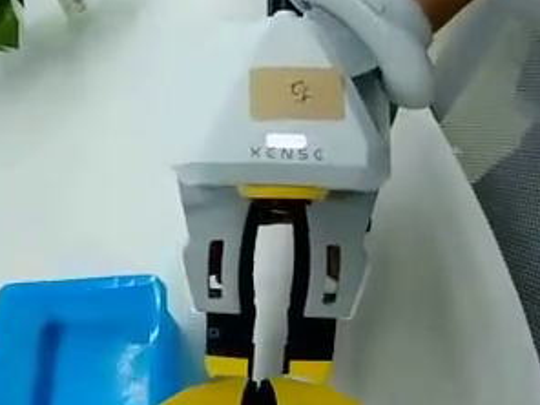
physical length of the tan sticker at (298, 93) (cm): 2.5
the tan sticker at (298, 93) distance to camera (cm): 9.8
